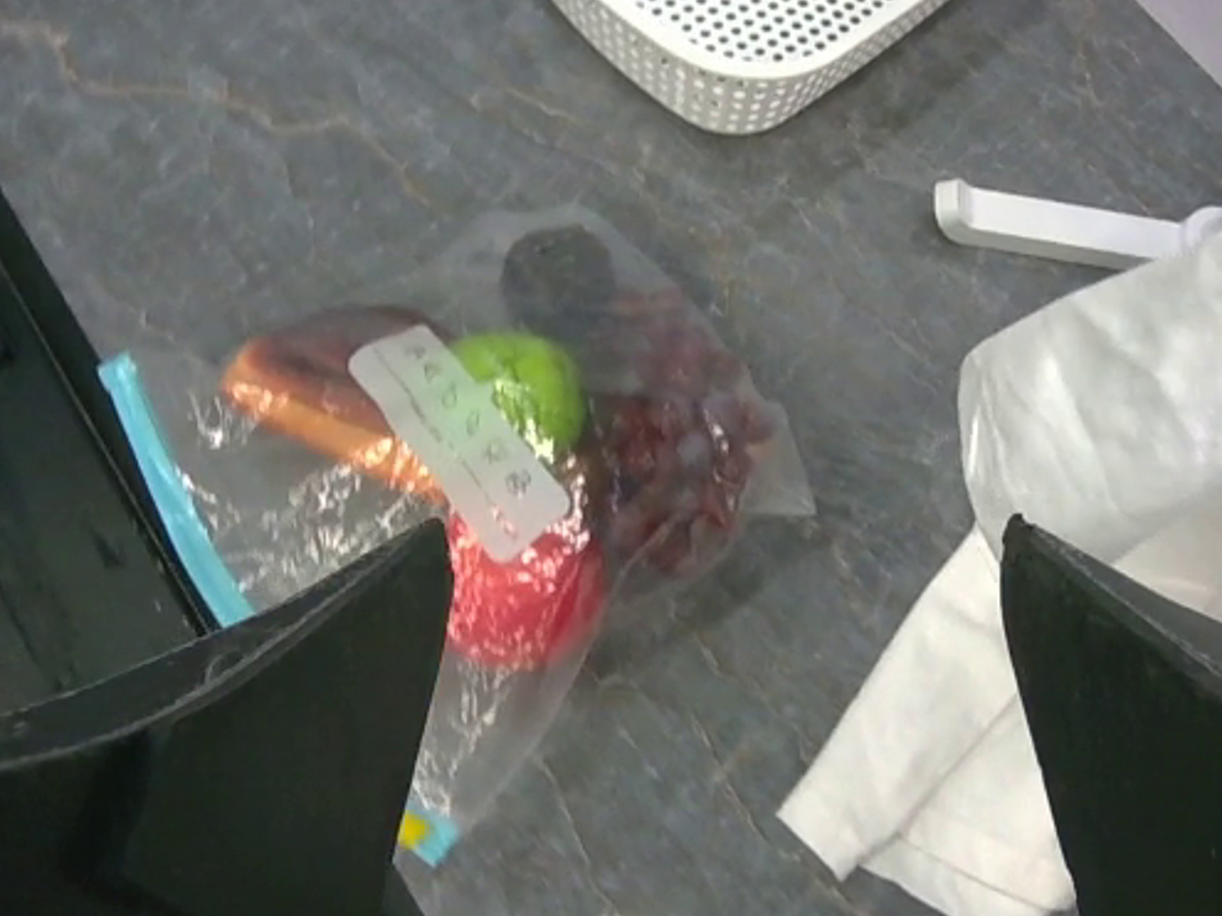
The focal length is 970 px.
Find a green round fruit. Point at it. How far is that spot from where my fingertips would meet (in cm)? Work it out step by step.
Where the fingertips would meet: pixel (724, 552), depth ≈ 14.9 cm
Green round fruit: pixel (529, 371), depth ≈ 40.9 cm
Forward = object depth − fingertip depth = 40.9 − 14.9 = 26.0 cm
Right of the fingertips ≈ -8.6 cm
Down from the fingertips ≈ -4.0 cm
Straight-line distance = √(forward² + right² + down²) = √(26.0² + (-8.6)² + (-4.0)²) = 27.7 cm
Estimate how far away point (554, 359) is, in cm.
42.1
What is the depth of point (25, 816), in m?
0.06
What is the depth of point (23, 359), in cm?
47.1
